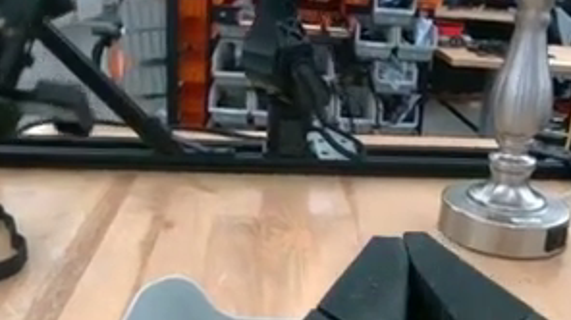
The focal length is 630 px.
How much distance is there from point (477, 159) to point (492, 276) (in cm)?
28.1

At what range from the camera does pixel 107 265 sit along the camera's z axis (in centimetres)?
51.8

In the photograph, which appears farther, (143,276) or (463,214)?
(463,214)

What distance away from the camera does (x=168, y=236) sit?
57.2 cm

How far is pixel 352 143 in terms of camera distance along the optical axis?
2.527 feet

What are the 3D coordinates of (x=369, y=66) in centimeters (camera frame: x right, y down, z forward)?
(30.4, -33.5, 221.9)

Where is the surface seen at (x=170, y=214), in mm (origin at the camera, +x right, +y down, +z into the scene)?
(-110, 53, 619)

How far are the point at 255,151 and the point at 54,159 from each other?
0.227 metres

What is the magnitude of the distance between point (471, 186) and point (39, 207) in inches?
16.81

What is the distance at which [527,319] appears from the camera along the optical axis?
69mm

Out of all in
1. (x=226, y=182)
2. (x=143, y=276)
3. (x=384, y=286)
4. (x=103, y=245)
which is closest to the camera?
(x=384, y=286)

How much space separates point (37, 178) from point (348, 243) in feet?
1.156

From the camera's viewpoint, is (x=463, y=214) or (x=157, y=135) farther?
(x=157, y=135)

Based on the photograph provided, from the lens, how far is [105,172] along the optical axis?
723mm

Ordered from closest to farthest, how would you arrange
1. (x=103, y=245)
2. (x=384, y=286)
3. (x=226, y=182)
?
1. (x=384, y=286)
2. (x=103, y=245)
3. (x=226, y=182)

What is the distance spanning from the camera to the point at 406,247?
0.095 metres

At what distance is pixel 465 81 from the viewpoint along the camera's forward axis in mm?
2735

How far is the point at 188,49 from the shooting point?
244.4cm

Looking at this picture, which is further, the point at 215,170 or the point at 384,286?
the point at 215,170

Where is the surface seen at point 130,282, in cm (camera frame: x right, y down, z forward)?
(-11.8, 9.4, 49.3)

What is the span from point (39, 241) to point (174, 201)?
140 millimetres

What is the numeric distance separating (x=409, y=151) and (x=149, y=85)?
197.5 centimetres

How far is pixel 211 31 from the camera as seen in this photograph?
2.365 meters
